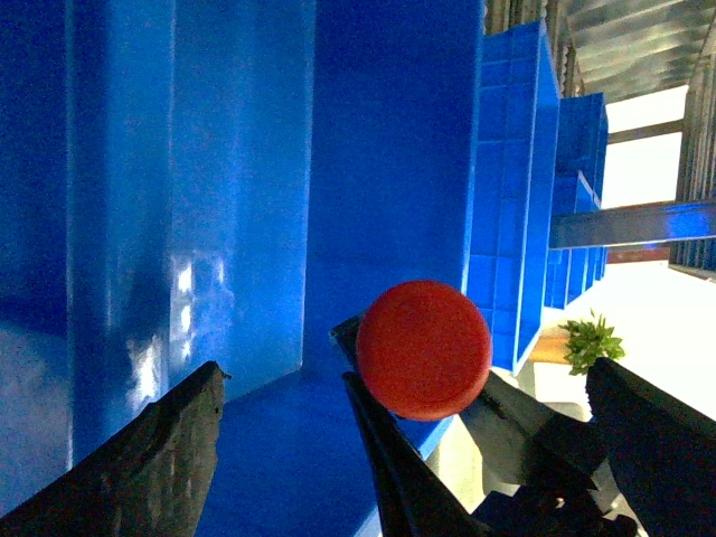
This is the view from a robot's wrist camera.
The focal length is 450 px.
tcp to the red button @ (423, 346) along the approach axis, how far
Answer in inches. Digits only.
0.4
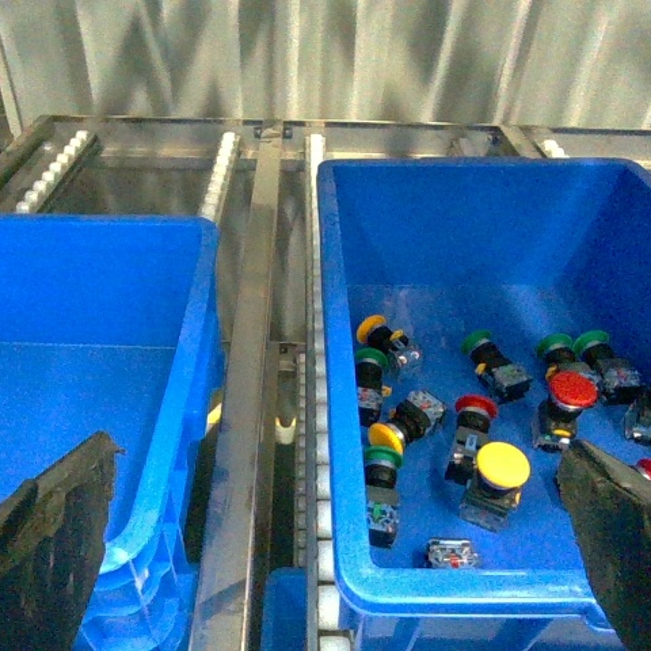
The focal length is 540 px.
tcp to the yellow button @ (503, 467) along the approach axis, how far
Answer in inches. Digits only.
9.1
